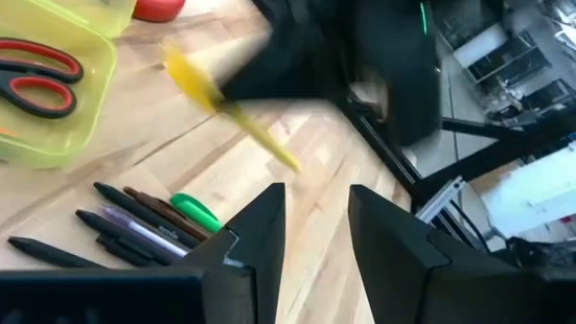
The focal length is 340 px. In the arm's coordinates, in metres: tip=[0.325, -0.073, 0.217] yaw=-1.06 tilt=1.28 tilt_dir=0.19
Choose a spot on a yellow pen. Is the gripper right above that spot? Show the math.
Yellow pen: at (230, 107)
Going straight down, the gripper lands: below the image
Error right in the image ~ 0.000 m
Error up in the image ~ 0.098 m
Image right, in the arm's axes = (cos(yaw), sin(yaw)) = (cos(-1.06), sin(-1.06)) = (0.489, -0.872)
Image up, in the arm's axes = (-sin(yaw), cos(yaw)) = (0.872, 0.489)
Move = error right * image right + error up * image up = 0.000 * (0.489, -0.872) + 0.098 * (0.872, 0.489) = (0.085, 0.048) m
New position = tip + move = (0.325, -0.073) + (0.085, 0.048) = (0.410, -0.025) m
Distance to move = sqrt(0.085**2 + 0.048**2) = 0.098 m
Lined up (within 0.02 m)? 0.098 >= 0.02, so no
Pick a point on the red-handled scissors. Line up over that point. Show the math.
Red-handled scissors: at (21, 73)
Going straight down, the gripper lands: below the image
Error right in the image ~ -0.110 m
Error up in the image ~ 0.165 m
Image right, in the arm's axes = (cos(yaw), sin(yaw)) = (cos(-1.06), sin(-1.06)) = (0.489, -0.872)
Image up, in the arm's axes = (-sin(yaw), cos(yaw)) = (0.872, 0.489)
Move = error right * image right + error up * image up = -0.110 * (0.489, -0.872) + 0.165 * (0.872, 0.489) = (0.090, 0.177) m
New position = tip + move = (0.325, -0.073) + (0.090, 0.177) = (0.415, 0.104) m
Distance to move = sqrt(0.090**2 + 0.177**2) = 0.199 m
Lined up to begin with (within 0.02 m)? 0.199 >= 0.02, so no
